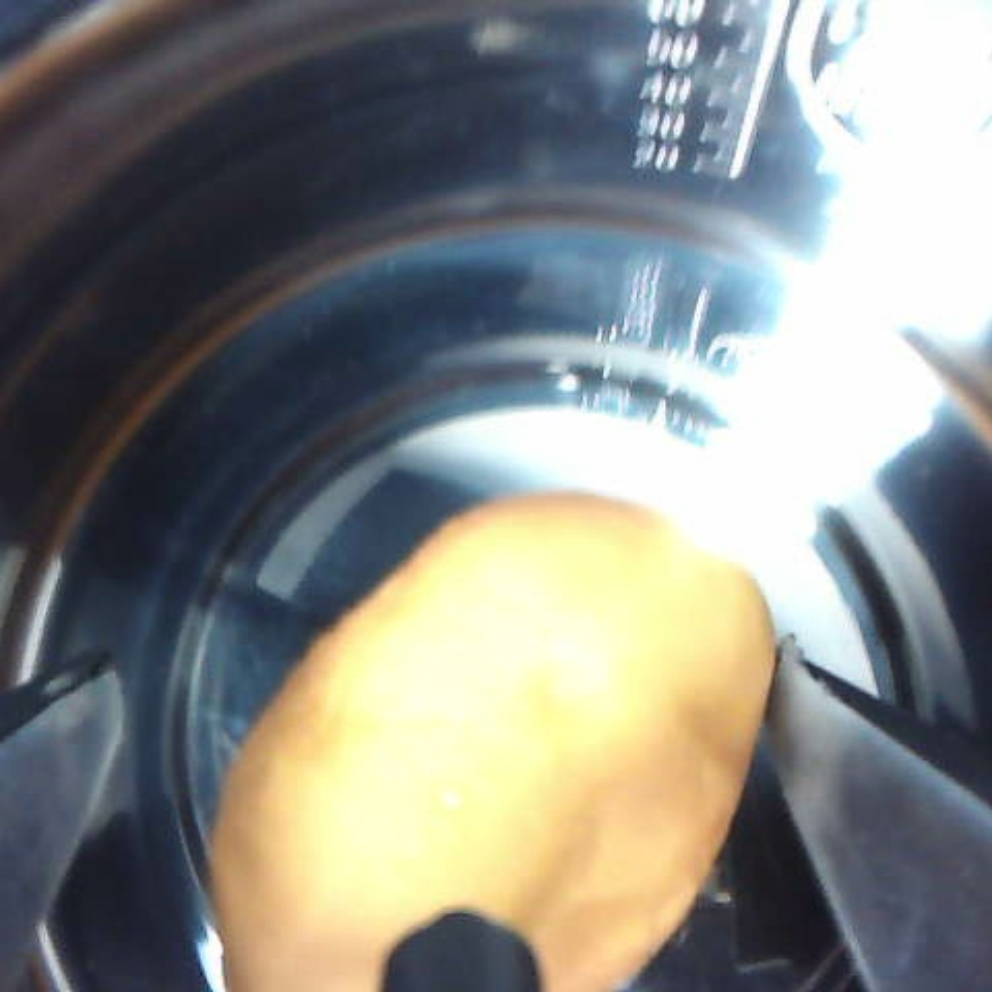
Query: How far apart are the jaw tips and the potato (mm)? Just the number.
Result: 34
